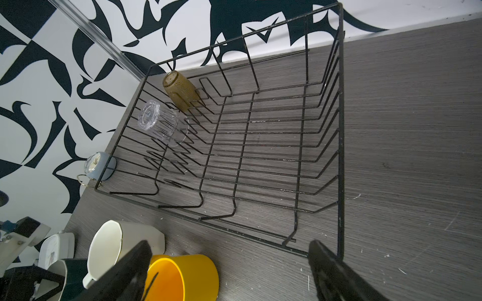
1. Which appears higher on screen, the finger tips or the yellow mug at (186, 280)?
The finger tips
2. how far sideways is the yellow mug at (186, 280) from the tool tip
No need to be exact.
55 millimeters to the left
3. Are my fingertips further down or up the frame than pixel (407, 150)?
Down
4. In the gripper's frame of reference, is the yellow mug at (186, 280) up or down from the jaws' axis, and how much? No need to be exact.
153 millimeters down
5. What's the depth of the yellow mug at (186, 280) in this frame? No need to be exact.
About 221 millimeters
